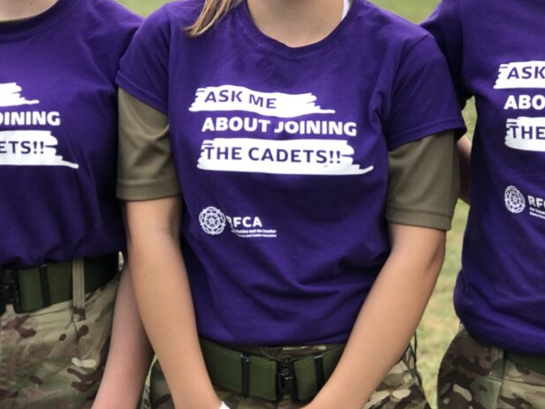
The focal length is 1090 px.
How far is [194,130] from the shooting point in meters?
2.05

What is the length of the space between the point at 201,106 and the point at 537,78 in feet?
2.09

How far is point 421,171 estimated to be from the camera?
6.73 feet

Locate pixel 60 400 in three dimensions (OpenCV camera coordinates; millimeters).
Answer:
(-426, 392, 2245)

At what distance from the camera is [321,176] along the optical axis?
6.62ft

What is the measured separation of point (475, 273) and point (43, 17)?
3.29 ft

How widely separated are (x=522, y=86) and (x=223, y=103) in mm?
566

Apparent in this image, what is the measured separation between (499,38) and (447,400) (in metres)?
0.74

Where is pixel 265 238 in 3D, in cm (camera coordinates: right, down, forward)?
(-1, 6, 205)

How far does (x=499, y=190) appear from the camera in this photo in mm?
2089

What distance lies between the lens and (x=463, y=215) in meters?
5.83

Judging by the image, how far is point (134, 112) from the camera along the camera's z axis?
2.12 metres

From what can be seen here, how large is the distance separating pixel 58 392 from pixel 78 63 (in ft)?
2.17

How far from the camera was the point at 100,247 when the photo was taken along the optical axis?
2.24 m

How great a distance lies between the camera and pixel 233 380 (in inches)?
83.1

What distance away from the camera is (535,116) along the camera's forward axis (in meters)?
2.02

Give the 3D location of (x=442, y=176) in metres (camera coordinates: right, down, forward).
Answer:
(0.33, -0.05, 2.06)

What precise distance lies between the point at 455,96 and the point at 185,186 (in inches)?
21.5
